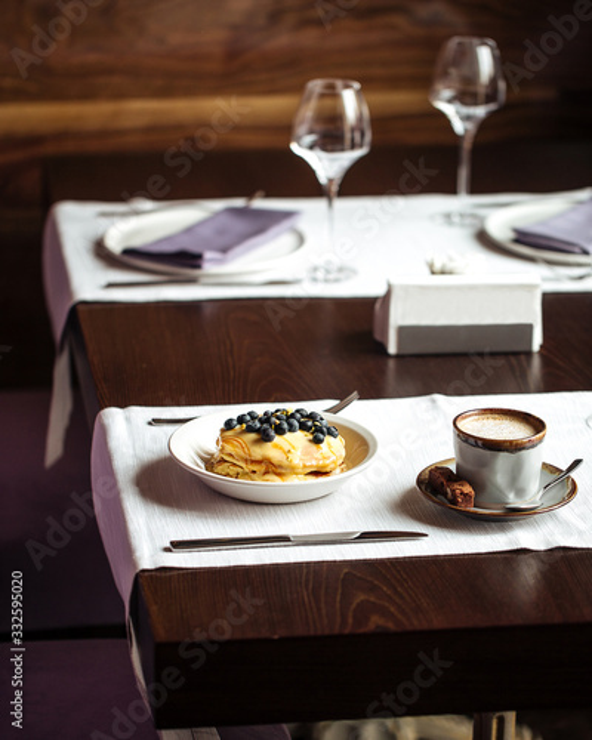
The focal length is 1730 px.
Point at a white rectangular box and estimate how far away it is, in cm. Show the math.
Position in the image: (461, 314)
Endpoints: (375, 317), (540, 311)
Size in the image = √((540 − 375)² + (317 − 311)²) = 165 px
Actual size ≈ 17.2 cm
Distance = focal length × actual size ÷ size in the image = 1730 × 17.2 ÷ 165 = 180.3 cm
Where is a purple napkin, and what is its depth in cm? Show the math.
Position in the image: (218, 237)
Endpoints: (123, 253), (299, 215)
Size in the image = √((299 − 123)² + (253 − 215)²) = 180 px
Actual size ≈ 22.1 cm
Distance = focal length × actual size ÷ size in the image = 1730 × 22.1 ÷ 180 = 212.4 cm
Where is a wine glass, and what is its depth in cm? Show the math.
Position in the image: (332, 148)
Endpoints: (330, 281), (332, 80)
Size in the image = √((332 − 330)² + (281 − 80)²) = 201 px
Actual size ≈ 23.6 cm
Distance = focal length × actual size ÷ size in the image = 1730 × 23.6 ÷ 201 = 203.1 cm
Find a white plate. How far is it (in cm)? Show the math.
Position in the image: (204, 446)
Endpoints: (170, 453), (367, 465)
Size in the image = √((367 − 170)² + (465 − 453)²) = 197 px
Actual size ≈ 17.0 cm
Distance = focal length × actual size ÷ size in the image = 1730 × 17.0 ÷ 197 = 149.3 cm
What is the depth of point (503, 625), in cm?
130.5
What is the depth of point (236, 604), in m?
1.323
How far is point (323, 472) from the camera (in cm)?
145.3
